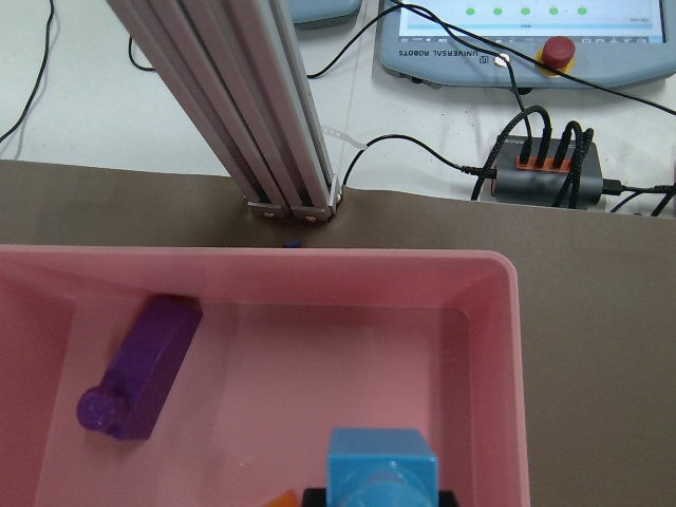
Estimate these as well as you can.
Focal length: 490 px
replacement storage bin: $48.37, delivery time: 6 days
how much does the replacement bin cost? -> the replacement bin costs $48.37.
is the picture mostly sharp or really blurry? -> mostly sharp
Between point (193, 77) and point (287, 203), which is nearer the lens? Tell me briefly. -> For point (287, 203) versus point (193, 77), closer to the camera is point (193, 77).
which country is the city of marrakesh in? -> morocco
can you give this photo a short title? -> toy blocks and a pink bin
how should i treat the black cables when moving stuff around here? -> don't snag or yank them
